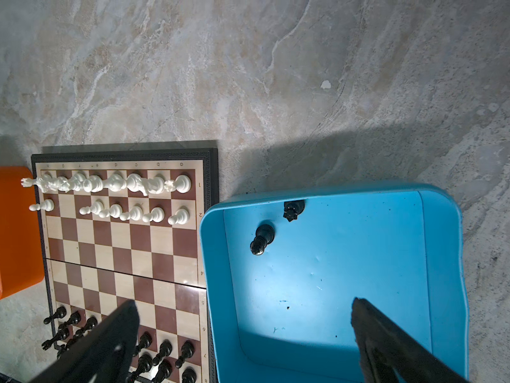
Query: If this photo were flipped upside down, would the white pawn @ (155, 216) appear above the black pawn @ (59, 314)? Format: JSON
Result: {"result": "no"}
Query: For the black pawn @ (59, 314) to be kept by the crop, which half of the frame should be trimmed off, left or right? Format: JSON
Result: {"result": "right"}
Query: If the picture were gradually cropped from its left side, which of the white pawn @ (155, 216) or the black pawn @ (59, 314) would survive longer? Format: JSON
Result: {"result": "the white pawn"}
